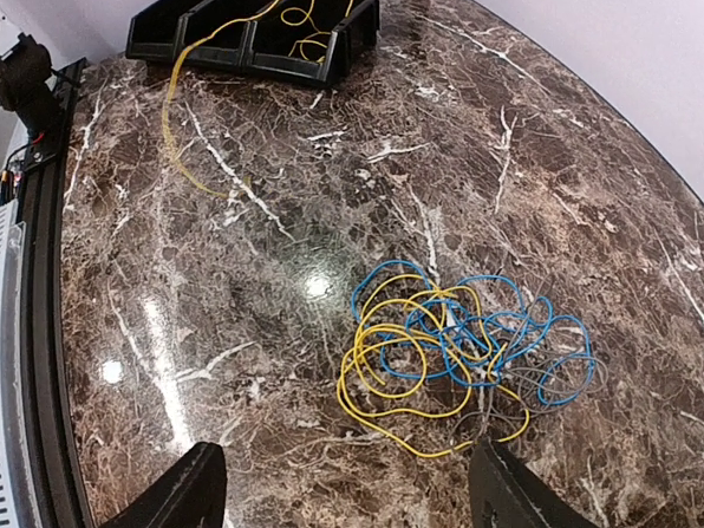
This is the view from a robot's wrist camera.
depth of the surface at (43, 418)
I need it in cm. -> It's roughly 26.8 centimeters from the lens.
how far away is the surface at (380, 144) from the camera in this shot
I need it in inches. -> Maybe 16.1 inches.
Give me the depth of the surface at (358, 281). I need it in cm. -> It's about 33.0 centimeters away.
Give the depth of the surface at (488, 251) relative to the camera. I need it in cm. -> About 34.1 centimeters from the camera.
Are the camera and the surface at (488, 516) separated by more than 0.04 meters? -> Yes
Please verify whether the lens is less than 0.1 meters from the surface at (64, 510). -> No
